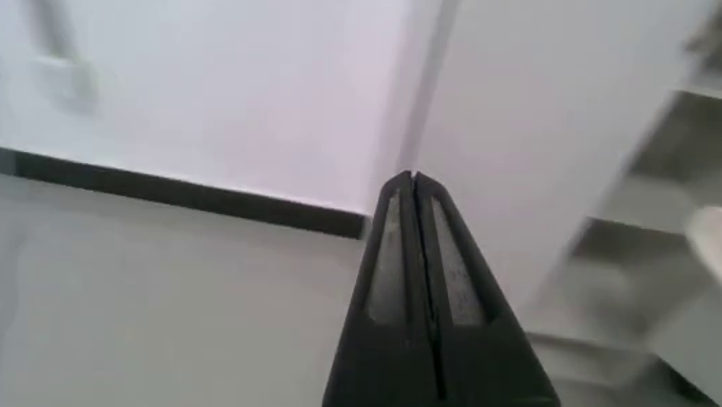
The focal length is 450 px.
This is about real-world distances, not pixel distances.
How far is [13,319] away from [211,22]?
0.57 metres

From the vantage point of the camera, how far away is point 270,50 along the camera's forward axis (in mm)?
705

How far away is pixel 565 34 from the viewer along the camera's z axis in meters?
0.40

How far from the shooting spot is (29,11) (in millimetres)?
697

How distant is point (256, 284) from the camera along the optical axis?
32.77 inches

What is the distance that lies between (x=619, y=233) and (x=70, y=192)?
1073 millimetres

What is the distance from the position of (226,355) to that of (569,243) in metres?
0.56

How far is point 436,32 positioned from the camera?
1.317 ft

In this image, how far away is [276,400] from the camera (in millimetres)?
700

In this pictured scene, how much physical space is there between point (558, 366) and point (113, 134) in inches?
36.58

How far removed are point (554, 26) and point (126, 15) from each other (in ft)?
2.04

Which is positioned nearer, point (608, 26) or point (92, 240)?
point (608, 26)

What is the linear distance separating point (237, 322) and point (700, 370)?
74.0 cm

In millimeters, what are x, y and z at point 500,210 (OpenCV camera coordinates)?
(170, 8, 538)

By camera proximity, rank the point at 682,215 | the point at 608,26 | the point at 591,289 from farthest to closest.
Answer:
the point at 591,289
the point at 682,215
the point at 608,26

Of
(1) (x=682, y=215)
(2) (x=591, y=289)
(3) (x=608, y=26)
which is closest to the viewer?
(3) (x=608, y=26)

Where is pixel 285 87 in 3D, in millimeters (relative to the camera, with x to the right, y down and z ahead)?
(-125, -193, 741)

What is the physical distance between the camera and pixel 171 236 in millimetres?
872

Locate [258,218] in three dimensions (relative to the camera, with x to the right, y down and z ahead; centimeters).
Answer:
(-21.2, 3.0, 92.2)

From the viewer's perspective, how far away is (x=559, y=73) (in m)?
0.42

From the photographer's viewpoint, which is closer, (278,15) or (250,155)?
(278,15)

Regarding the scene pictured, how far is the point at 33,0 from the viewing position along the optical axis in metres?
0.66
